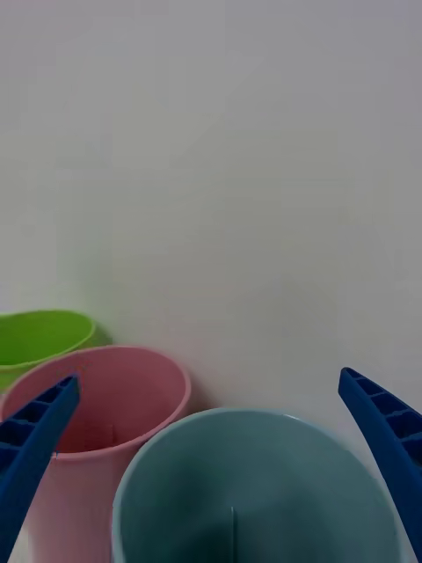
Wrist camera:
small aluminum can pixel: No small aluminum can in view.
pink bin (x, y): x=113, y=413
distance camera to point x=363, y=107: 0.298 m.
